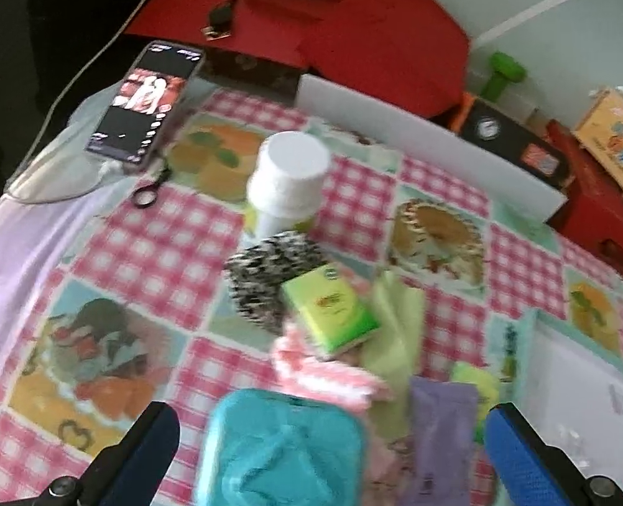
I need the actual distance from the spot at pixel (377, 20) to the spot at pixel (489, 145), not the on-screen one.
A. 65 cm
B. 32 cm
C. 45 cm
D. 22 cm
D
does the spot at pixel (150, 330) exceed 20 cm in distance from the camera
A. No
B. Yes
B
At what distance from the camera does the spot at pixel (400, 375) appear?
A. 5 cm
B. 27 cm
C. 8 cm
D. 15 cm
B
Which one is closer up, the spot at pixel (489, 145) or the spot at pixel (445, 322)?
A. the spot at pixel (445, 322)
B. the spot at pixel (489, 145)
A
How much farther away does the spot at pixel (620, 90) sit than the spot at pixel (224, 174)?
A. 20 cm
B. 12 cm
C. 7 cm
B
